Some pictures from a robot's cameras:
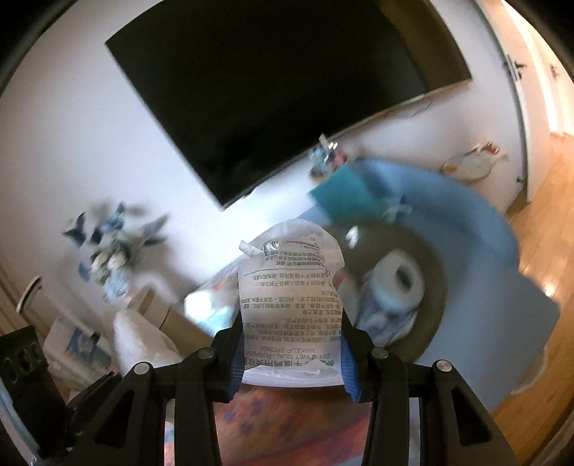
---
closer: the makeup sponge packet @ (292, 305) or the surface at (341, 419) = the makeup sponge packet @ (292, 305)
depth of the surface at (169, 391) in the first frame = 61 mm
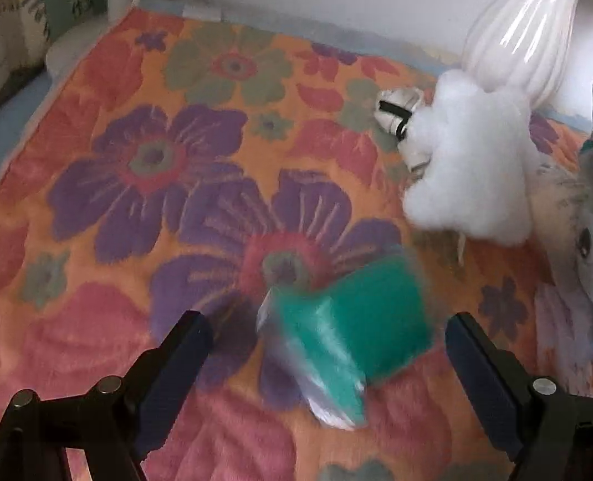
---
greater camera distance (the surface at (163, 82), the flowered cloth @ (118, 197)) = the surface at (163, 82)
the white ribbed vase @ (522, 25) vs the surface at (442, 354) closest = the surface at (442, 354)
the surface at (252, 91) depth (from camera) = 208 mm
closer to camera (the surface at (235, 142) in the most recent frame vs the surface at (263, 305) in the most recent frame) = the surface at (263, 305) in the most recent frame
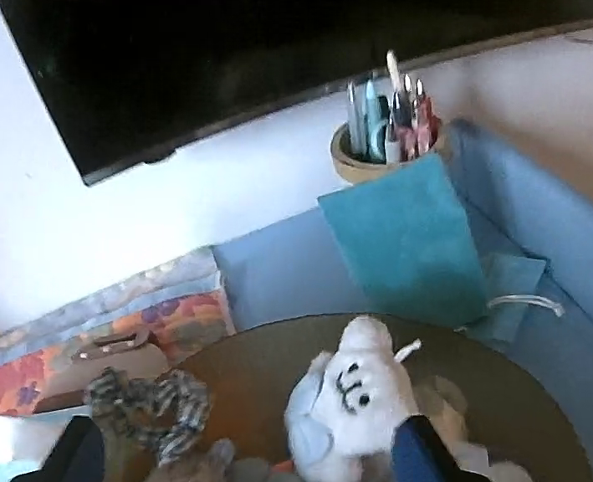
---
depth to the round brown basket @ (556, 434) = 229 mm
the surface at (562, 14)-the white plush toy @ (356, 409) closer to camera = the white plush toy @ (356, 409)
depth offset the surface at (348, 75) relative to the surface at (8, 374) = -59 mm
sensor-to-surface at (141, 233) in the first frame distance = 500 mm
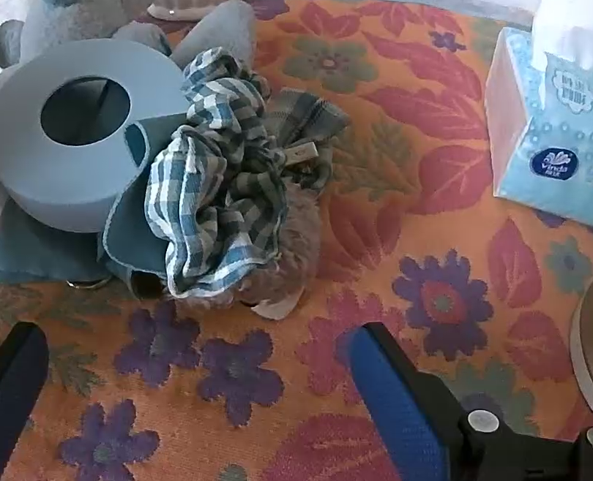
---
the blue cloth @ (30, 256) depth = 144 mm
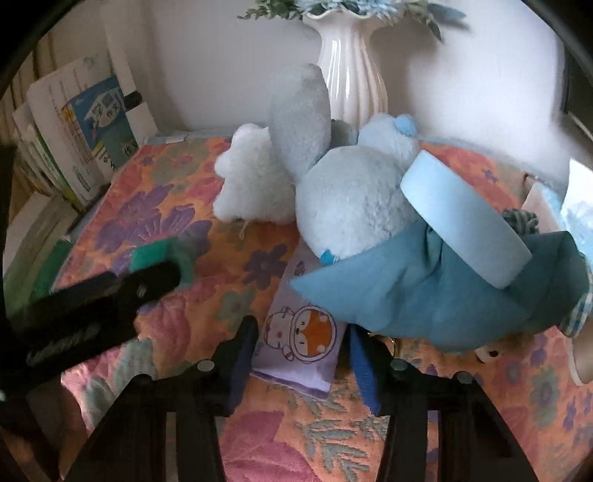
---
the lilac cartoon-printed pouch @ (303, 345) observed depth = 100 mm
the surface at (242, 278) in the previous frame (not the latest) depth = 100 mm
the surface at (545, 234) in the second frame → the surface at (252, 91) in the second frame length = 200 mm
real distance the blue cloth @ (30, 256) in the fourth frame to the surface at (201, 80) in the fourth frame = 92 mm
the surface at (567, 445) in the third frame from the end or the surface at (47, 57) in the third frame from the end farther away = the surface at (47, 57) in the third frame from the end
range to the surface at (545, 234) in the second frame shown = 149 mm
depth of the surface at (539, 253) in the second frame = 169 mm
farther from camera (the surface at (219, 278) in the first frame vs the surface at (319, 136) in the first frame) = the surface at (219, 278) in the first frame
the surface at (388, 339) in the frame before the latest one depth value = 109 mm
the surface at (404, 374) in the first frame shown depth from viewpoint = 61 mm
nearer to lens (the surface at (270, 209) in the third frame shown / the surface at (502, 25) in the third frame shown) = the surface at (502, 25) in the third frame shown
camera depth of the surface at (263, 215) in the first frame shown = 581 mm
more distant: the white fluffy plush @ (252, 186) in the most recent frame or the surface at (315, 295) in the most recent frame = the white fluffy plush @ (252, 186) in the most recent frame
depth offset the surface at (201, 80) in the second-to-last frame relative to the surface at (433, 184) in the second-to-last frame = -86 mm
